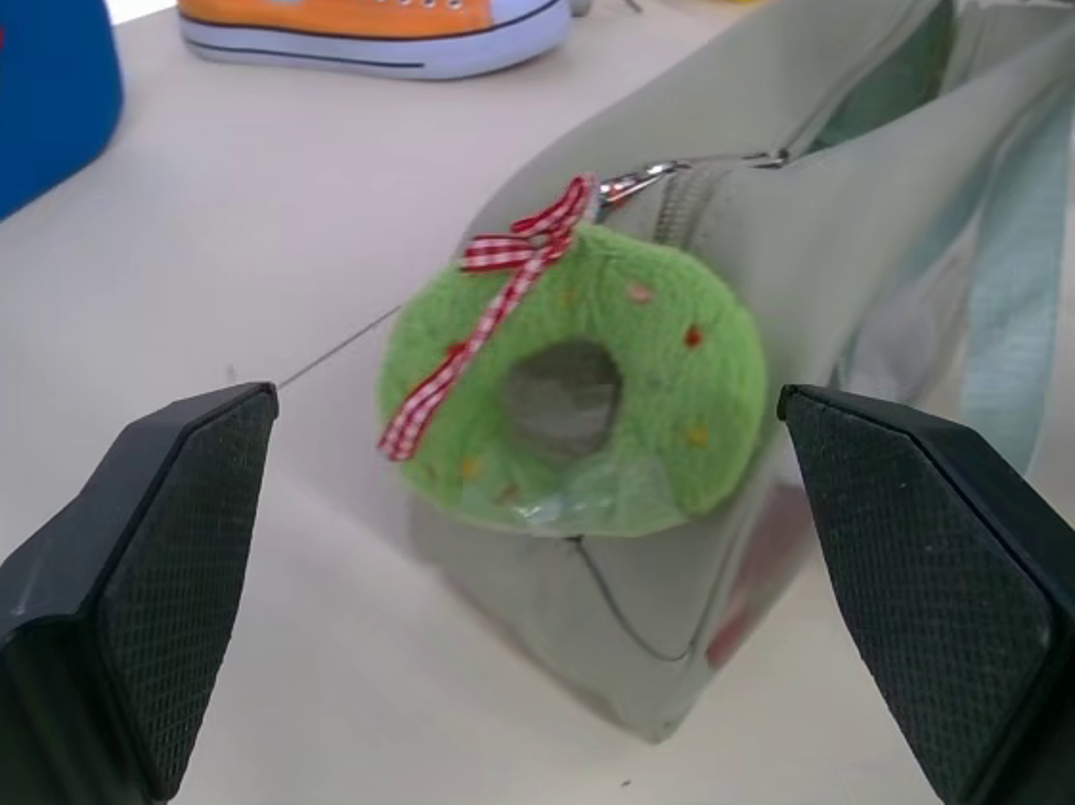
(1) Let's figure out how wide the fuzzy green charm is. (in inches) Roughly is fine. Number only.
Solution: 2
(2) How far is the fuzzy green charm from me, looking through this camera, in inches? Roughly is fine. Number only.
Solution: 5
